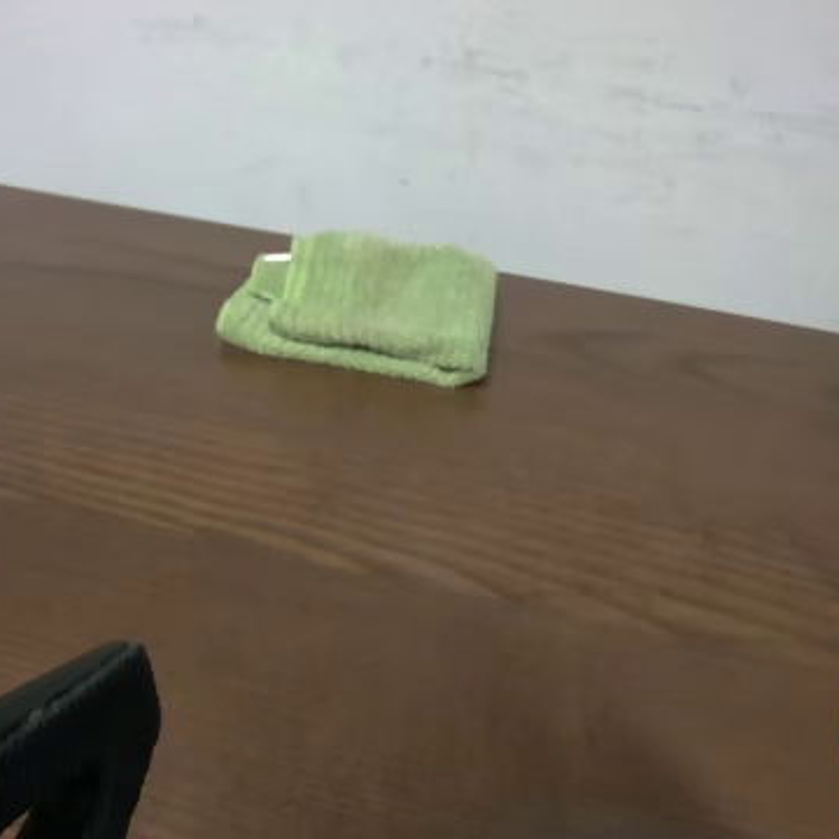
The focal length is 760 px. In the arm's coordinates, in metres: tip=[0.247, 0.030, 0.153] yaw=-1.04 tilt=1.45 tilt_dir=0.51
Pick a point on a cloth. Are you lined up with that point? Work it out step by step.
Cloth: pixel (376, 304)
Where the gripper would land, going straight down: below the picture
Offset right in the picture ~ -0.062 m
Offset up in the picture ~ 0.382 m
Picture right, in the arm's axes = (cos(yaw), sin(yaw)) = (cos(-1.04), sin(-1.04)) = (0.506, -0.862)
Picture up, in the arm's axes = (-sin(yaw), cos(yaw)) = (0.862, 0.506)
Move = offset right * picture right + offset up * picture up = -0.062 * (0.506, -0.862) + 0.382 * (0.862, 0.506) = (0.298, 0.247) m
New position = tip + move = (0.247, 0.030) + (0.298, 0.247) = (0.545, 0.277) m
Length of the move = sqrt(0.298**2 + 0.247**2) = 0.387 m
Lined up (within 0.02 m)? 0.387 >= 0.02, so no
